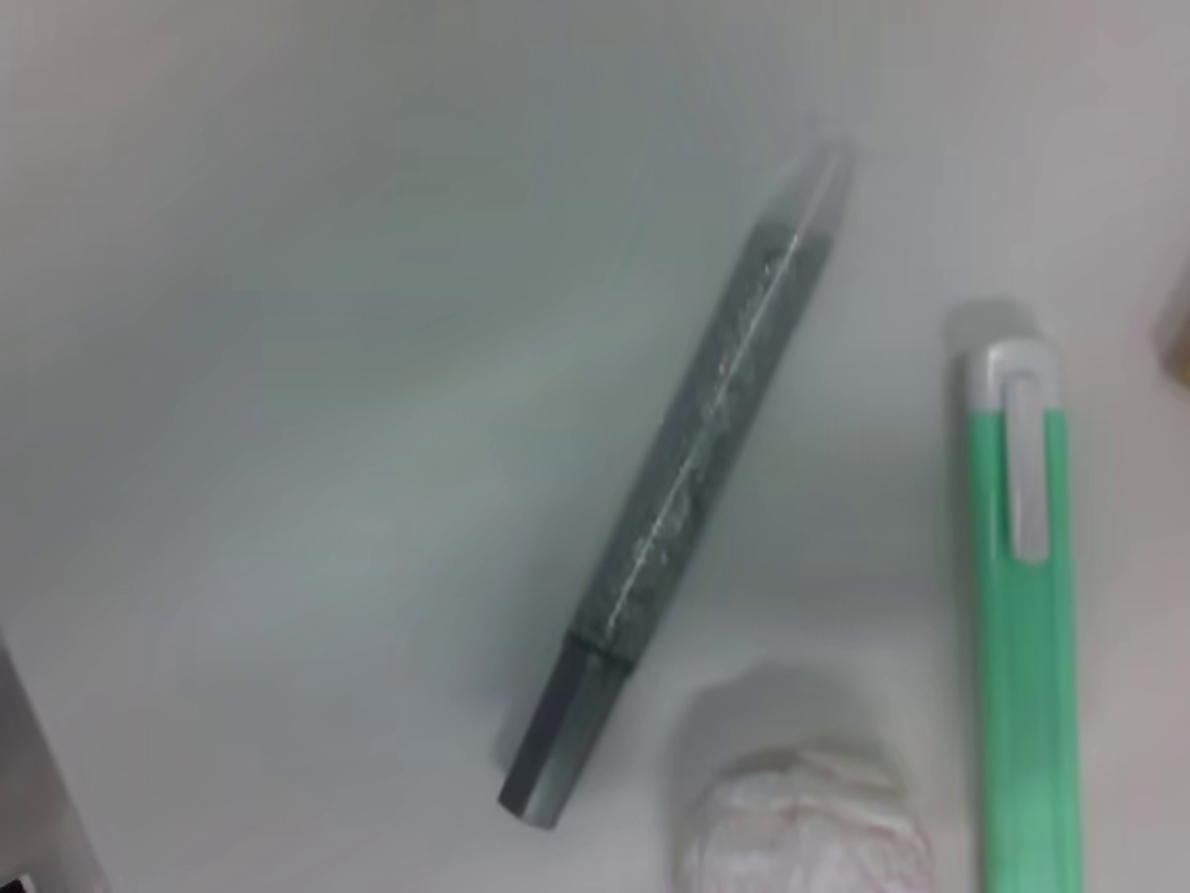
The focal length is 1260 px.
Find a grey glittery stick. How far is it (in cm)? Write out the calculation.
Location: (783, 260)
Opposite edges: (526, 821), (834, 143)
Apparent size = √((834 - 526)² + (821 - 143)²) = 745 px
True size ≈ 13.3 cm
Distance = focal length × true size / apparent size = 1260 × 13.3 / 745 = 22.5 cm
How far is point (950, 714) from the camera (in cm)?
22.1
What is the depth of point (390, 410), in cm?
24.2
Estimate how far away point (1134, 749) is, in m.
0.22
